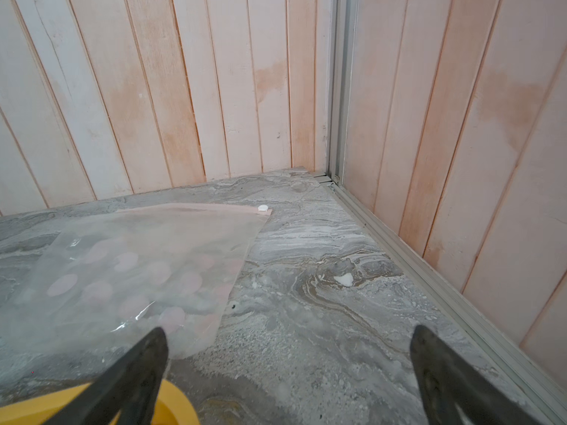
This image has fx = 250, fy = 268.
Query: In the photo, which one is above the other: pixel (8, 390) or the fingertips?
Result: the fingertips
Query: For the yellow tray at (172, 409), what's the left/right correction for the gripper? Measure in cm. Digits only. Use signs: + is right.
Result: -6
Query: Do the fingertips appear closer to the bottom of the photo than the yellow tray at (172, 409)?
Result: no
